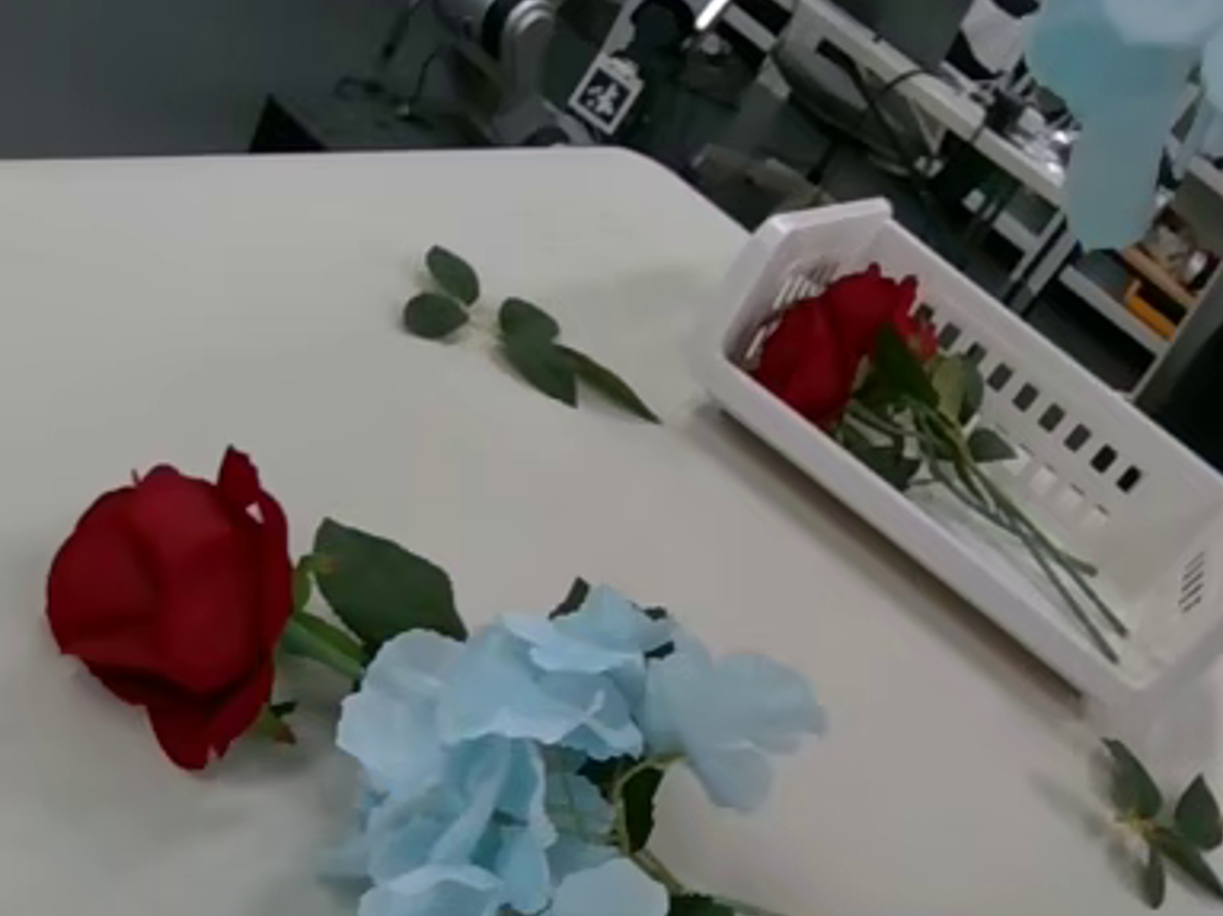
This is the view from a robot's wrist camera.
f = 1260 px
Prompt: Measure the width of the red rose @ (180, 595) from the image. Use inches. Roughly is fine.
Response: 3 inches.

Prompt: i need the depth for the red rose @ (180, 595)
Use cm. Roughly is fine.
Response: 35 centimeters.

